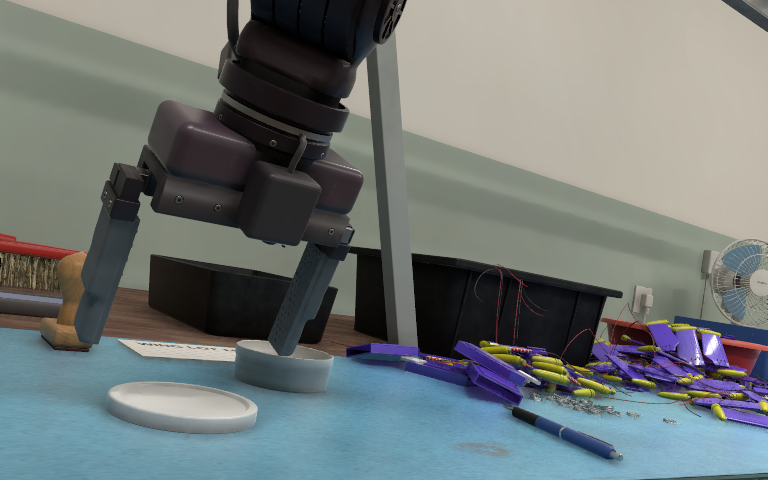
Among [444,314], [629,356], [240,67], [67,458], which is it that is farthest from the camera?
[629,356]

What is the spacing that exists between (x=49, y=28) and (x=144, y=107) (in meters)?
0.196

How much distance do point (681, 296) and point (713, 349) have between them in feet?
3.820

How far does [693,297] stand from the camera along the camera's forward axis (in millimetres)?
2241

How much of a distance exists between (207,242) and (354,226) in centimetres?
33.6

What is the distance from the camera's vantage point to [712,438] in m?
0.639

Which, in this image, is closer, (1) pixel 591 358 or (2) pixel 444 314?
(2) pixel 444 314

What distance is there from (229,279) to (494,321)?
38.9cm

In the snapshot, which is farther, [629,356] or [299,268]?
[629,356]

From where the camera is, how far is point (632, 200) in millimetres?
2031

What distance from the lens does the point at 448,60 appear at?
160.8 cm

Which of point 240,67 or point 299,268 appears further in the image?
point 299,268

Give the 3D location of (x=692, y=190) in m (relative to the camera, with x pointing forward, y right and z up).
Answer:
(2.205, 1.022, 0.164)

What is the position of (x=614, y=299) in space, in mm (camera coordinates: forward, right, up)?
(2008, 695, -179)

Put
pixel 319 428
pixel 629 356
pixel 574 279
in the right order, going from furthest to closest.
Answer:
pixel 574 279
pixel 629 356
pixel 319 428

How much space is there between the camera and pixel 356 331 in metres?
1.119

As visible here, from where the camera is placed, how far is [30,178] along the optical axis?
1.124 metres

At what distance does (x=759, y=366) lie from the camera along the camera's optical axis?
1.477m

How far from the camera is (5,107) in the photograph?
3.604 feet

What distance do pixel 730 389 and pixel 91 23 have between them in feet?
3.859

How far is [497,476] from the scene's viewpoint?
1.232 feet

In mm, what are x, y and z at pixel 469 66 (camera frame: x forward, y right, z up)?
(1646, 211, 429)

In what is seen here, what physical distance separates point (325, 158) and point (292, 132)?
0.040 m
